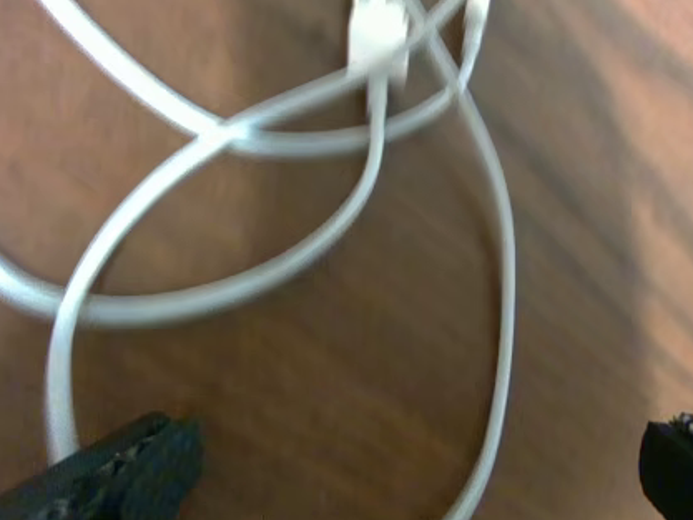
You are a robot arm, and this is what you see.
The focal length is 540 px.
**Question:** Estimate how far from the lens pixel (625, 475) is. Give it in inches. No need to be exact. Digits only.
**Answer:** 5

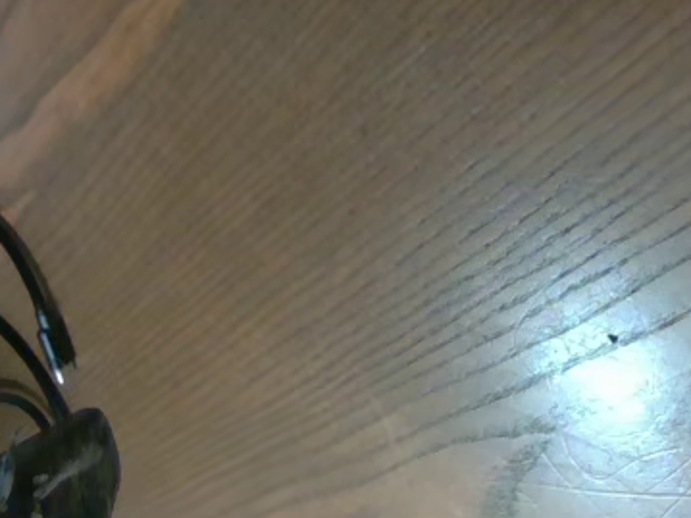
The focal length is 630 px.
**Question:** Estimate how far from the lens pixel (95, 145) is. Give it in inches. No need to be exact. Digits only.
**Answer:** 9

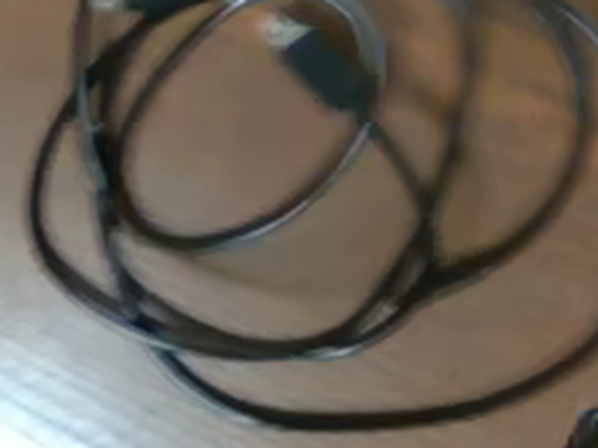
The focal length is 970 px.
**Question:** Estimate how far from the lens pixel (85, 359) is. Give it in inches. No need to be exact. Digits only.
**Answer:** 14

